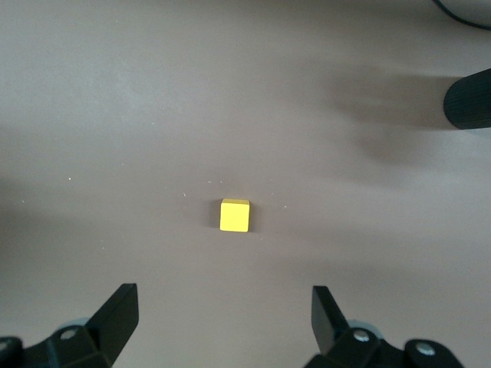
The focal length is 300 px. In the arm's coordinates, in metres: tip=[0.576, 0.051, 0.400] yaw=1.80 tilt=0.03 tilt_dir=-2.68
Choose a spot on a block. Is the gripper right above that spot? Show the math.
Block: pixel (235, 216)
Spot straight below the gripper: (241, 197)
Error right in the picture ≈ -0.008 m
Error up in the picture ≈ -0.026 m
Picture right, in the arm's axes = (cos(yaw), sin(yaw)) = (cos(1.80), sin(1.80)) = (-0.227, 0.974)
Picture up, in the arm's axes = (-sin(yaw), cos(yaw)) = (-0.974, -0.227)
Move = error right * picture right + error up * picture up = -0.008 * (-0.227, 0.974) + (-0.026) * (-0.974, -0.227) = (0.027, -0.002) m
Goal = tip + move = (0.576, 0.051) + (0.027, -0.002) = (0.603, 0.049) m
Length of the move = sqrt(0.027^2 + (-0.002)^2) = 0.027 m
Lined up (within 0.02 m)? 0.027 >= 0.02, so no
